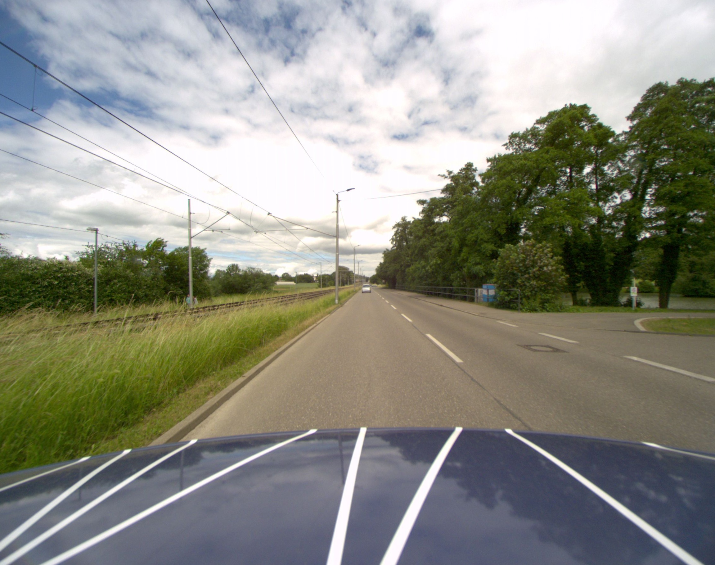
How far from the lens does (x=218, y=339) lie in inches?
211

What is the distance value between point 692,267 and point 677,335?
91.6 metres

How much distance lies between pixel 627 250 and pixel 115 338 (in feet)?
96.8

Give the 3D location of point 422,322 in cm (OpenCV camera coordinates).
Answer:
(279, 168, 1181)

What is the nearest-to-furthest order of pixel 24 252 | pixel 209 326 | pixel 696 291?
1. pixel 209 326
2. pixel 24 252
3. pixel 696 291

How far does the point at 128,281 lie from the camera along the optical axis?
81.3 ft

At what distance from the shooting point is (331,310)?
17.6 meters

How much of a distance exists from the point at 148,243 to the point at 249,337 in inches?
1188

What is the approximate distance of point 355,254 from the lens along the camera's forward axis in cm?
5467

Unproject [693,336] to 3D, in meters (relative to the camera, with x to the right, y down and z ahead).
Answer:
(10.80, 1.73, 8.76)

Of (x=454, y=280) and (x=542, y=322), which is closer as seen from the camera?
(x=542, y=322)

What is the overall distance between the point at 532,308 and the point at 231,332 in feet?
49.0

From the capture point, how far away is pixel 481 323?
470 inches

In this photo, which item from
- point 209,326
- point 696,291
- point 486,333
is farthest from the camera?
point 696,291

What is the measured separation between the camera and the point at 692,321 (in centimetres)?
1161

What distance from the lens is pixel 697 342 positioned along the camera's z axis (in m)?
8.05

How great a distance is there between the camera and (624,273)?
2363 cm

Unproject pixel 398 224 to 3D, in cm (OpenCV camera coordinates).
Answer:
(922, -1257, 6194)

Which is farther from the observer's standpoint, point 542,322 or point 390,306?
point 390,306

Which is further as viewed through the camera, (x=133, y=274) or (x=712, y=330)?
(x=133, y=274)

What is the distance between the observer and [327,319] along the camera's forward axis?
13.7 meters

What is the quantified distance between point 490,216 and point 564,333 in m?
14.4

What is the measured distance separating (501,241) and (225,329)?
23196mm
